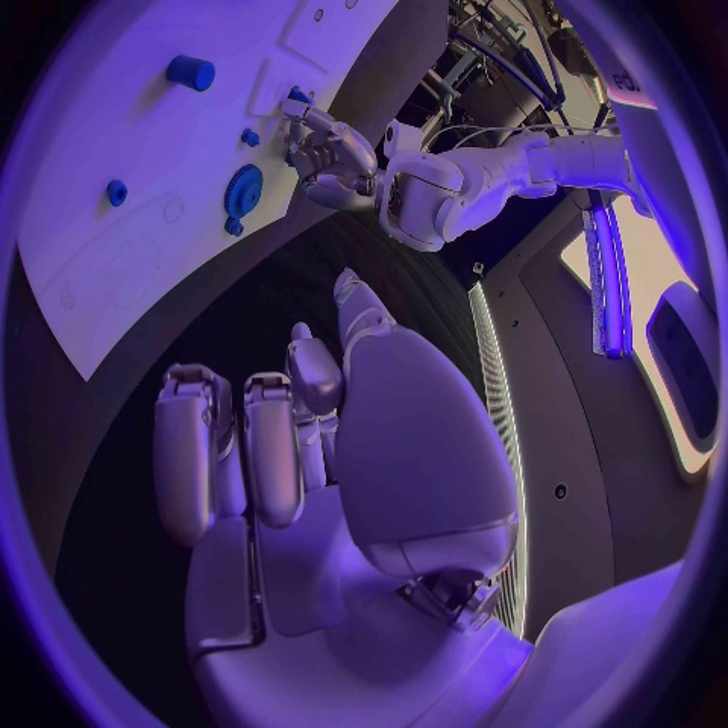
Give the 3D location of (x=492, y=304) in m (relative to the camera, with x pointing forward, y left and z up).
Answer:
(2.201, -1.681, 0.590)

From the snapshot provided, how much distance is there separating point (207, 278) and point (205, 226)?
9.8 cm

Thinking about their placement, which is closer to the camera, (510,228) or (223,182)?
(223,182)

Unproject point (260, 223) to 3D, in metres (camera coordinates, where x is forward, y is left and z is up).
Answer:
(0.311, 0.175, 0.200)

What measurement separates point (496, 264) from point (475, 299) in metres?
0.569

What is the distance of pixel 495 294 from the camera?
2225 mm

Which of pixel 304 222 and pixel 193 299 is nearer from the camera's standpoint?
pixel 193 299

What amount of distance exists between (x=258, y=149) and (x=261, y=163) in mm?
25

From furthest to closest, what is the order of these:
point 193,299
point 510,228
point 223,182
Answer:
1. point 510,228
2. point 193,299
3. point 223,182

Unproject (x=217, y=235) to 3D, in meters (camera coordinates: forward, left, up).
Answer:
(0.224, 0.195, 0.142)

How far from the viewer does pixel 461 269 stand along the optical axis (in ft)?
8.498

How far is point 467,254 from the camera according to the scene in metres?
2.472

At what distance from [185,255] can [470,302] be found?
3072 millimetres

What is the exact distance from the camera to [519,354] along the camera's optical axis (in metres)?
1.548

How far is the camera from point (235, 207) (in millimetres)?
205

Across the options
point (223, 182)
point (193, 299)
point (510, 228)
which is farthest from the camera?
point (510, 228)

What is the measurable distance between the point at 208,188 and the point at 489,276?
3233mm

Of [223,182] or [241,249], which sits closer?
[223,182]

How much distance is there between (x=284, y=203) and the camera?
13.46 inches

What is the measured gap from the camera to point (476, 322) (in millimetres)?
2322

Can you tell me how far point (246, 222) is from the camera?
0.885 ft

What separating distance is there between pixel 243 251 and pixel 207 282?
3.47 inches

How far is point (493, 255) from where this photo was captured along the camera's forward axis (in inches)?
93.83
